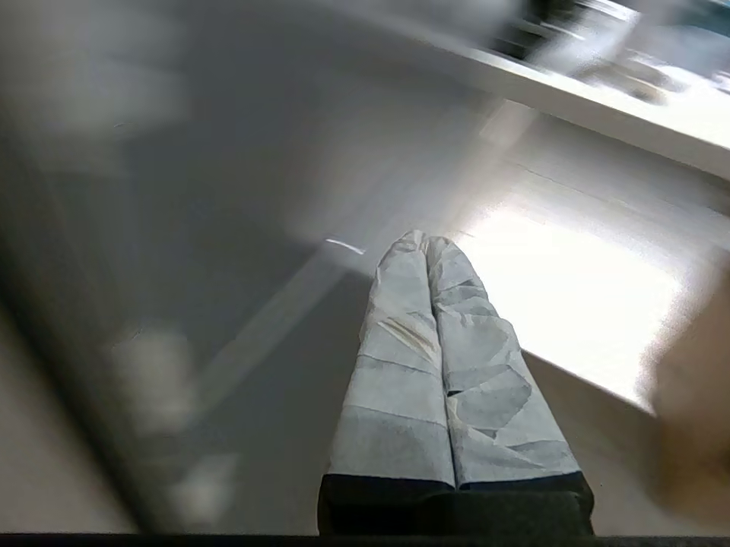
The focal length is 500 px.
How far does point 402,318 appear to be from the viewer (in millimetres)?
101

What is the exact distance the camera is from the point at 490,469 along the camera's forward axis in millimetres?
73

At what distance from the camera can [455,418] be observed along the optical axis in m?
0.08

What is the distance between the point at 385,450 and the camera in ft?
0.25

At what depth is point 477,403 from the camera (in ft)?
0.28

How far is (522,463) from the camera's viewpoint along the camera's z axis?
0.07 m
